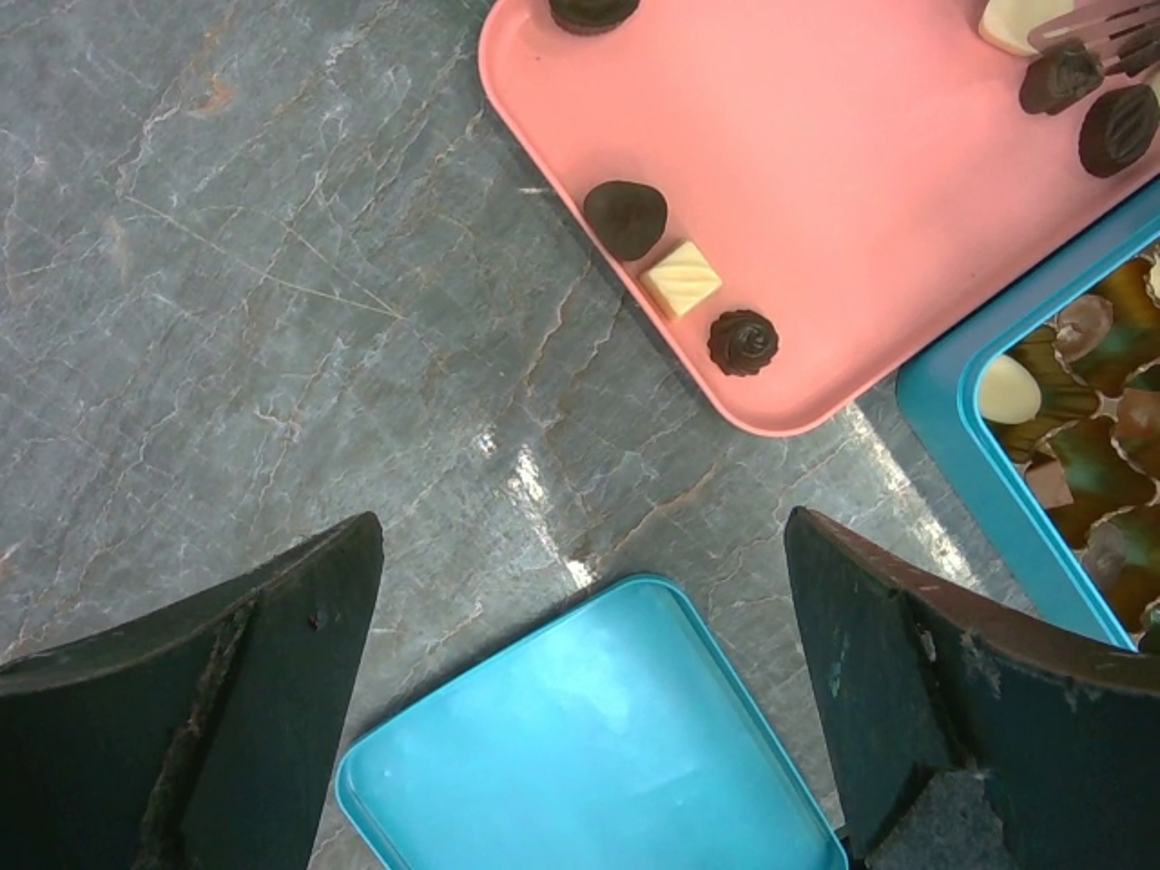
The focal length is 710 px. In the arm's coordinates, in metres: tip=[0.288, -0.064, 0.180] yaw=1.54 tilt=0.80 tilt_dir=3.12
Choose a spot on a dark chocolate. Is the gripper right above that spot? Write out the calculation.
Dark chocolate: at (744, 339)
Going straight down, the gripper lands at: (593, 450)
Error right in the image ~ 0.064 m
Error up in the image ~ 0.048 m
Image right, in the arm's axes = (cos(yaw), sin(yaw)) = (cos(1.54), sin(1.54)) = (0.031, 1.000)
Image up, in the arm's axes = (-sin(yaw), cos(yaw)) = (-1.000, 0.031)
Move = error right * image right + error up * image up = 0.064 * (0.031, 1.000) + 0.048 * (-1.000, 0.031) = (-0.046, 0.065) m
Target = tip + move = (0.288, -0.064) + (-0.046, 0.065) = (0.242, 0.001) m
Length of the move = sqrt((-0.046)**2 + 0.065**2) = 0.080 m
Lined up (within 0.02 m)? 0.080 >= 0.02, so no
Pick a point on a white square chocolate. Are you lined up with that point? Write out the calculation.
White square chocolate: at (682, 280)
Going straight down, the gripper lands at: (593, 450)
Error right in the image ~ 0.038 m
Error up in the image ~ 0.072 m
Image right, in the arm's axes = (cos(yaw), sin(yaw)) = (cos(1.54), sin(1.54)) = (0.031, 1.000)
Image up, in the arm's axes = (-sin(yaw), cos(yaw)) = (-1.000, 0.031)
Move = error right * image right + error up * image up = 0.038 * (0.031, 1.000) + 0.072 * (-1.000, 0.031) = (-0.071, 0.040) m
Target = tip + move = (0.288, -0.064) + (-0.071, 0.040) = (0.217, -0.024) m
Length of the move = sqrt((-0.071)**2 + 0.040**2) = 0.081 m
Lined up (within 0.02 m)? 0.081 >= 0.02, so no
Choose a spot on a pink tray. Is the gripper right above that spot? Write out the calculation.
Pink tray: at (843, 149)
Going straight down, the gripper lands at: (593, 450)
Error right in the image ~ 0.109 m
Error up in the image ~ 0.130 m
Image right, in the arm's axes = (cos(yaw), sin(yaw)) = (cos(1.54), sin(1.54)) = (0.031, 1.000)
Image up, in the arm's axes = (-sin(yaw), cos(yaw)) = (-1.000, 0.031)
Move = error right * image right + error up * image up = 0.109 * (0.031, 1.000) + 0.130 * (-1.000, 0.031) = (-0.127, 0.113) m
Target = tip + move = (0.288, -0.064) + (-0.127, 0.113) = (0.161, 0.049) m
Length of the move = sqrt((-0.127)**2 + 0.113**2) = 0.170 m
Lined up (within 0.02 m)? 0.170 >= 0.02, so no
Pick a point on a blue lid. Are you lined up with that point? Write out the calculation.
Blue lid: at (606, 744)
Going straight down, the gripper lands at: (593, 450)
Error right in the image ~ 0.005 m
Error up in the image ~ -0.137 m
Image right, in the arm's axes = (cos(yaw), sin(yaw)) = (cos(1.54), sin(1.54)) = (0.031, 1.000)
Image up, in the arm's axes = (-sin(yaw), cos(yaw)) = (-1.000, 0.031)
Move = error right * image right + error up * image up = 0.005 * (0.031, 1.000) + (-0.137) * (-1.000, 0.031) = (0.137, 0.001) m
Target = tip + move = (0.288, -0.064) + (0.137, 0.001) = (0.425, -0.063) m
Length of the move = sqrt(0.137**2 + 0.001**2) = 0.137 m
Lined up (within 0.02 m)? 0.137 >= 0.02, so no
